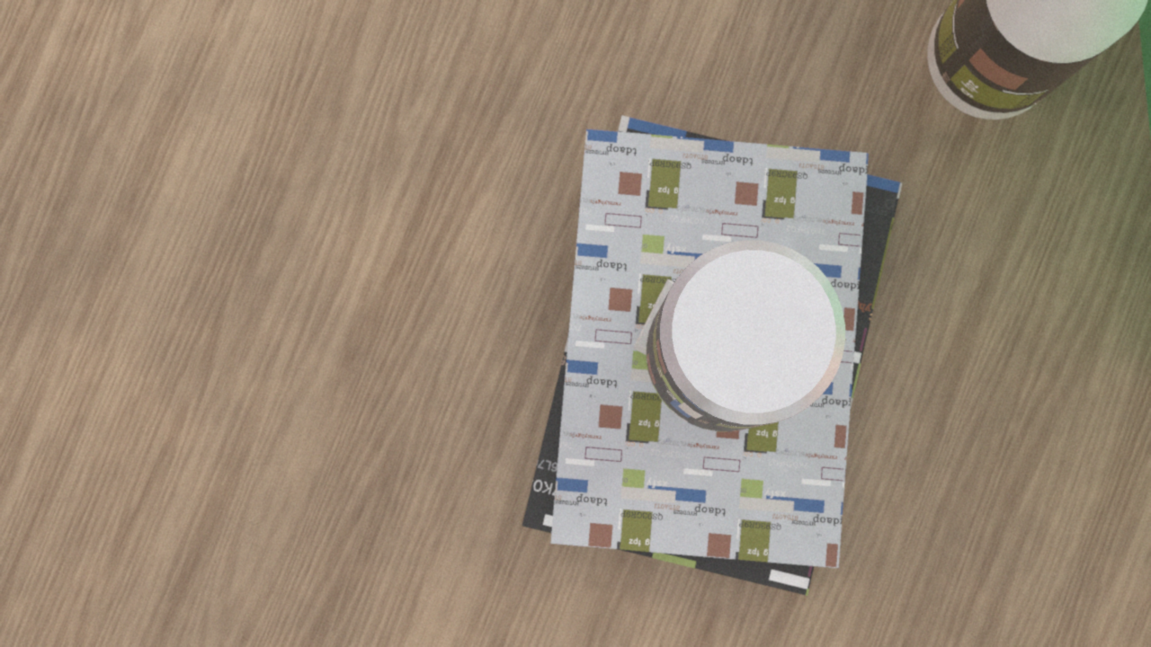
From this vantage point, how far off is the surface at (825,298)? I need it in m.
0.617 m
Report the depth value at the book seen at (609,391). I need it in m.
0.767 m
Tell me which of the can seen at (745,337) and the surface at (951,271) is more distant from the lens.
the surface at (951,271)
What is the distance between the can seen at (745,337) and the book seen at (609,391), measured point to point? I need it in m.
0.160 m
i need the depth for the surface at (357,622)
I need it in m.
0.792 m
